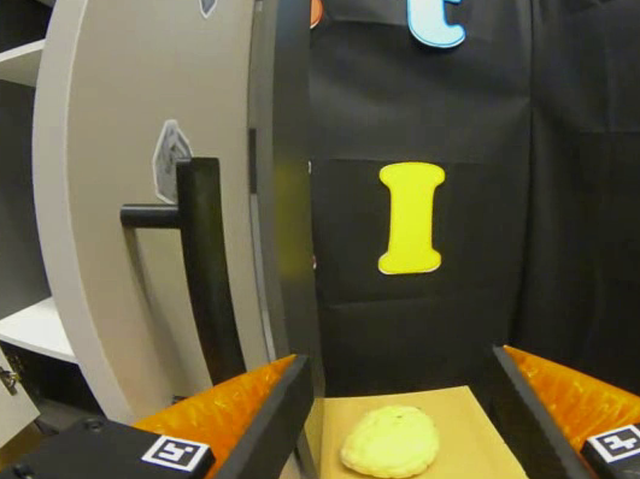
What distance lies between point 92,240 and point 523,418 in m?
0.149

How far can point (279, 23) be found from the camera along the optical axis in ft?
1.000

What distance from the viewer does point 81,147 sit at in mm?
103

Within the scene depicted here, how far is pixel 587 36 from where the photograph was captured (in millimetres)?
621

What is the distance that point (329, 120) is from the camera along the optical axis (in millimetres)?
870

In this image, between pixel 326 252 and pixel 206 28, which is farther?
pixel 326 252

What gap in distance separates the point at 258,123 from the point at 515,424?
0.300 meters

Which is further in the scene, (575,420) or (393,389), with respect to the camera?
(393,389)

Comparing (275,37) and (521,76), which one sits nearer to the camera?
(275,37)

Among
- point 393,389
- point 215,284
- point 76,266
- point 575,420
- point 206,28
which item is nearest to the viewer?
point 575,420

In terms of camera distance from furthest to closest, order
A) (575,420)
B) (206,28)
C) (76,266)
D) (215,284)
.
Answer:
(206,28) > (215,284) > (76,266) > (575,420)

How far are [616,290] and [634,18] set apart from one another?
693 mm

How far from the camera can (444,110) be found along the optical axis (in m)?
0.871

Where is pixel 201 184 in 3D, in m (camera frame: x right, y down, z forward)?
(-0.041, -0.020, 0.126)

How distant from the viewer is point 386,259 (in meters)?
0.947

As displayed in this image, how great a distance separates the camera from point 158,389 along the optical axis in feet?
0.480

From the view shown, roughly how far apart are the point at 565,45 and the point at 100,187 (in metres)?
1.035

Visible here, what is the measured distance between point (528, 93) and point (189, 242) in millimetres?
1047

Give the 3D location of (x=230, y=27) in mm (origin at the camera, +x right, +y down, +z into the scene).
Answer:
(-73, -170, 236)

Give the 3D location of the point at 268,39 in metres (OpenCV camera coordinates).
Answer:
(-0.053, -0.194, 0.293)

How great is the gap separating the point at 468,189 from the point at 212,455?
37.32 inches

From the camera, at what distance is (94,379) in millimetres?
116

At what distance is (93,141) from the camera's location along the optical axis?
0.109 meters
